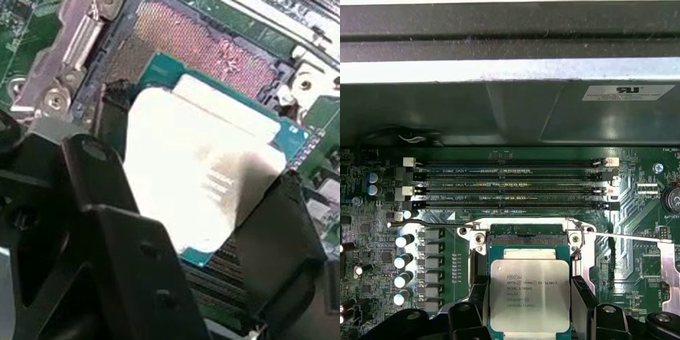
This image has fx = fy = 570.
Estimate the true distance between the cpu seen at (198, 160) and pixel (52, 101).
Approx. 6.9 centimeters
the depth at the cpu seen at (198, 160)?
Approx. 14.7 centimeters
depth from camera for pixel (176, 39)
Approx. 18.6 centimeters
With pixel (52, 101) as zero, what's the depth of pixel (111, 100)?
Approx. -5.3 centimeters
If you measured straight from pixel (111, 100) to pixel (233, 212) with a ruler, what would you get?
Approx. 4.6 centimeters
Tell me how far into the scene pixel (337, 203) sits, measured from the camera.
Approx. 22.1 centimeters
